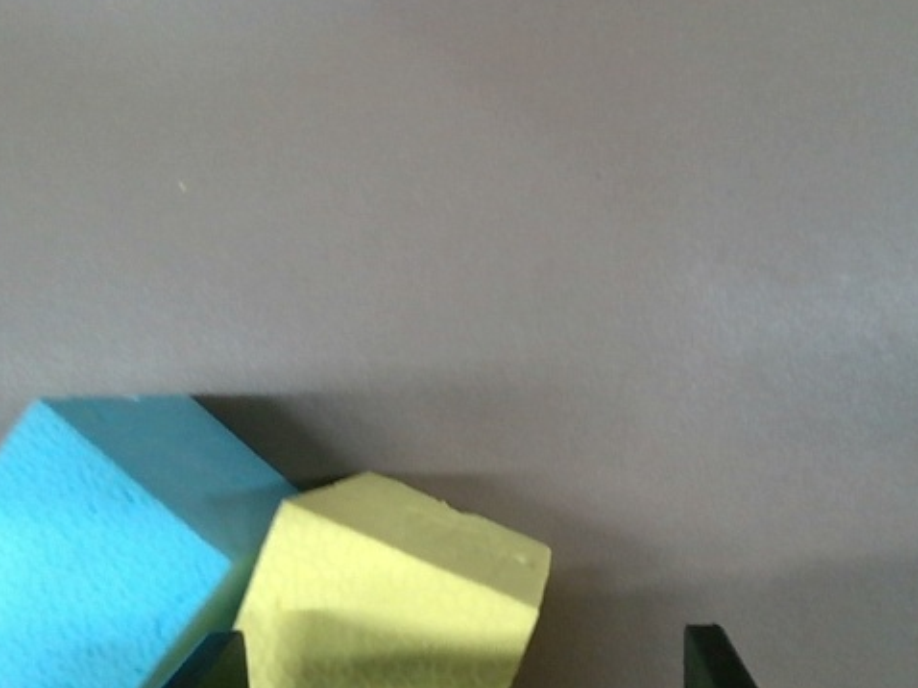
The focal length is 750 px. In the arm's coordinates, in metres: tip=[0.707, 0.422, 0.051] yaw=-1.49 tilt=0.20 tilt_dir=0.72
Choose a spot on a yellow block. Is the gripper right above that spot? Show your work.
Yellow block: pixel (390, 604)
Going straight down, the gripper lands at: (468, 637)
Error right in the image ≈ -0.014 m
Error up in the image ≈ 0.009 m
Image right, in the arm's axes = (cos(yaw), sin(yaw)) = (cos(-1.49), sin(-1.49)) = (0.081, -0.997)
Image up, in the arm's axes = (-sin(yaw), cos(yaw)) = (0.997, 0.081)
Move = error right × image right + error up × image up = -0.014 × (0.081, -0.997) + 0.009 × (0.997, 0.081) = (0.008, 0.015) m
Target = tip + move = (0.707, 0.422) + (0.008, 0.015) = (0.715, 0.437) m
Length of the move = √(0.008² + 0.015²) = 0.017 m
Lined up (within 0.02 m)? 0.017 < 0.02, so yes
